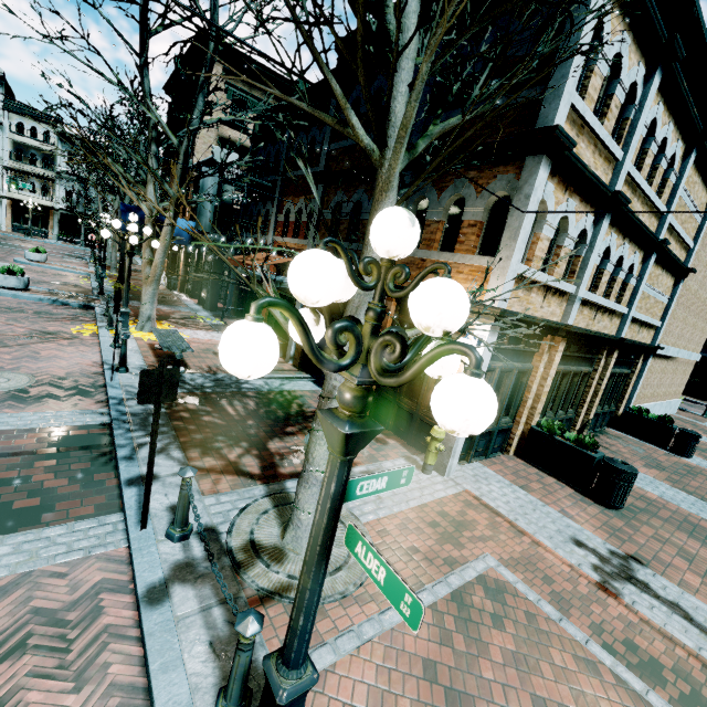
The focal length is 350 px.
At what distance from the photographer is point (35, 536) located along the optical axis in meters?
3.88

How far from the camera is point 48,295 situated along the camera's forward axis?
46.0 feet

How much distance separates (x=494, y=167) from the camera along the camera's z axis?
654 centimetres

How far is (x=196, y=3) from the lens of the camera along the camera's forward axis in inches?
370

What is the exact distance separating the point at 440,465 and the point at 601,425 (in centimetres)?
972

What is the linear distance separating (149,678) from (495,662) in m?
3.17

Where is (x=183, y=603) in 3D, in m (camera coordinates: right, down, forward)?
(-1.63, 2.40, 3.39)

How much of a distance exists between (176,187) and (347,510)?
34.4 ft

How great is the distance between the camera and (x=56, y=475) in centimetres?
483

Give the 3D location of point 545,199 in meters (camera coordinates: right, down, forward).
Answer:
(3.41, -2.74, 6.29)

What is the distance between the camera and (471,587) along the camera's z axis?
442cm

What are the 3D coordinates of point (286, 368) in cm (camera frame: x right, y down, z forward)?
(-220, 49, 1166)

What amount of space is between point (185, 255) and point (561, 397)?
2131 centimetres

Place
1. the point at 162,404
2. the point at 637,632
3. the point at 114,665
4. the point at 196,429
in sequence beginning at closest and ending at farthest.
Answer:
the point at 114,665 < the point at 637,632 < the point at 196,429 < the point at 162,404

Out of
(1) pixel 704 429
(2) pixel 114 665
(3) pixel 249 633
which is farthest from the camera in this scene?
(1) pixel 704 429

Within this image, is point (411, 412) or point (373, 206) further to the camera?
point (411, 412)

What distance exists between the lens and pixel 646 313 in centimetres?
1177

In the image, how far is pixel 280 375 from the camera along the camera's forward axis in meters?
10.8

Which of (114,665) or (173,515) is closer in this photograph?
(114,665)

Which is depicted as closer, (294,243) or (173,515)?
(173,515)

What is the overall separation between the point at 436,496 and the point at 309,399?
435cm

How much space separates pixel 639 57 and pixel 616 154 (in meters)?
1.65

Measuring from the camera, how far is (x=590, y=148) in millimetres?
6719
